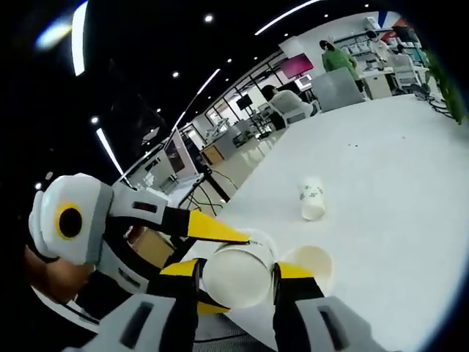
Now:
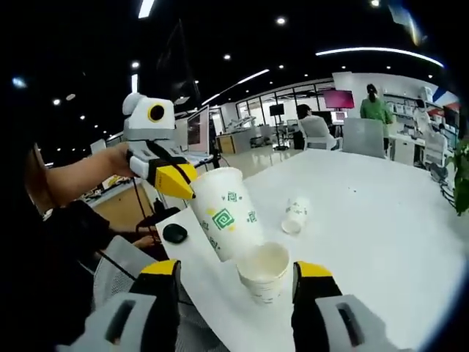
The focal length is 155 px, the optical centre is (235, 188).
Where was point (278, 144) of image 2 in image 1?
[260, 133]
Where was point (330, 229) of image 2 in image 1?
[351, 197]
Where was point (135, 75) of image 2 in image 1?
[100, 130]
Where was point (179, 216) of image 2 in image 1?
[198, 248]
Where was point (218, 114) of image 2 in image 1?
[192, 131]
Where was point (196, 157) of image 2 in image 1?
[188, 181]
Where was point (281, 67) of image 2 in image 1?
[229, 61]
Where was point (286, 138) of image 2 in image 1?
[265, 124]
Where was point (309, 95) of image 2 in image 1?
[267, 75]
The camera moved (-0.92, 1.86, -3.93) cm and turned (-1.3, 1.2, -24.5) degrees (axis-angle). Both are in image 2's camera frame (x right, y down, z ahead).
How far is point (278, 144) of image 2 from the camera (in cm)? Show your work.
Match in image 1: (260, 133)
Lens distortion: small
With the camera's turn undone = (260, 133) rotated by (1.3, -1.2, 24.5) degrees = (278, 144)
Parallax in x = 278 − 278 = 0 px, too small to triangulate
Depth by eye ≈ 463.6 cm
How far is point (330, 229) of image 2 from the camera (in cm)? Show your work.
Match in image 1: (351, 197)
Lens distortion: too large to triangulate
Depth by eye ≈ 33.2 cm
